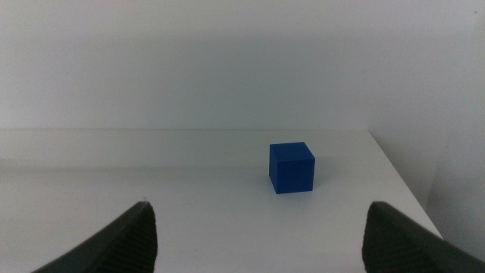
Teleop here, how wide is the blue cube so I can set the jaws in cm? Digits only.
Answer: 6.1
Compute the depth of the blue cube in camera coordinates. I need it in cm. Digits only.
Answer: 43.9
